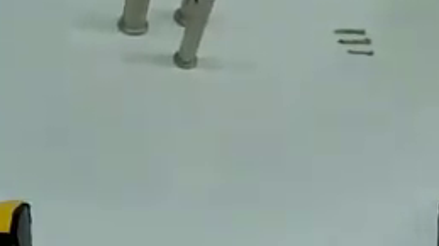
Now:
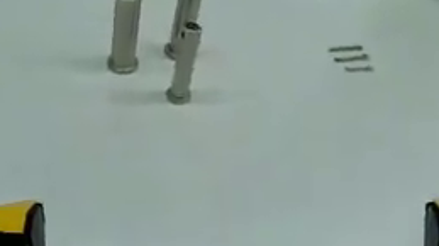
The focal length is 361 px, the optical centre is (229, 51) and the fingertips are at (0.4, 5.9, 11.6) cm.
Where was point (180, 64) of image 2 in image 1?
[190, 30]
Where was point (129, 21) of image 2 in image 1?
out of view
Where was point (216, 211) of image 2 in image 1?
[217, 176]
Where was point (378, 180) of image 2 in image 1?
[377, 164]
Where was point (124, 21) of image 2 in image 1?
out of view
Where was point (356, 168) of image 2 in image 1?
[356, 150]
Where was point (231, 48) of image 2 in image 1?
[240, 19]
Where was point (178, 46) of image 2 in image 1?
[190, 12]
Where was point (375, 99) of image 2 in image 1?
[377, 84]
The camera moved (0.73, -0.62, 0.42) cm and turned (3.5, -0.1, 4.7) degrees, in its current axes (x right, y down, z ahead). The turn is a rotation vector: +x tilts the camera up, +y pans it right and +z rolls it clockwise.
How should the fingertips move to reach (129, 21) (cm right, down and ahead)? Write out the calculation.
Same point in image 1: out of view, so can't triangulate
Depth ≈ 25.6 cm
Right of the camera ≈ -7.3 cm
Down from the camera ≈ -2.2 cm
Offset = (right, down, depth) - fingertips = (-7.3, -2.2, 25.6) - (0.4, 5.9, 11.6) = (-7.7, -8.1, 14.0) cm
Would closing now pinch that exact spot? no
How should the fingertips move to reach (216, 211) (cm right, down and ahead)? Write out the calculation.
Same point in image 1: (217, 176)
Lens distortion: too large to triangulate
Depth ≈ 20.2 cm
Right of the camera ≈ -0.8 cm
Down from the camera ≈ 9.6 cm
Offset = (right, down, depth) - fingertips = (-0.8, 9.6, 20.2) - (0.4, 5.9, 11.6) = (-1.2, 3.7, 8.6) cm
Would closing now pinch that exact spot? no
